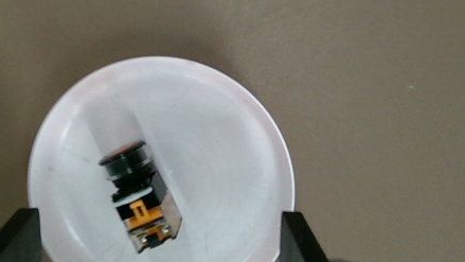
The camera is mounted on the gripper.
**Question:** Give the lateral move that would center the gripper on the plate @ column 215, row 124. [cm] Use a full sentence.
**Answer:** The arm's lateral step to align the jaws with the plate @ column 215, row 124 is 2.9 centimetres to the right.

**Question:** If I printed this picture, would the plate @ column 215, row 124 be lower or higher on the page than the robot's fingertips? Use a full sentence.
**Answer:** The plate @ column 215, row 124 is higher in the picture.

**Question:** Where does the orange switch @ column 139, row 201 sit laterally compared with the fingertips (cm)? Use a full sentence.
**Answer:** To line the gripper up with the orange switch @ column 139, row 201, it needs to move 2.1 centimetres to the left.

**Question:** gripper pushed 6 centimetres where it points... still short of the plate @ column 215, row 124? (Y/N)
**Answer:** Y.

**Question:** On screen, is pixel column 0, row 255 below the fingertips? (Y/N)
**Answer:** Y.

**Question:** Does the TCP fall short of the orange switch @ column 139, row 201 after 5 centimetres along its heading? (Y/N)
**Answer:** Y.

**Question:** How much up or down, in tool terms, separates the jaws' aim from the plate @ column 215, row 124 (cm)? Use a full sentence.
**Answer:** In the end effector's frame, the plate @ column 215, row 124's up/down displacement from the approach line is 0.9 centimetres up.

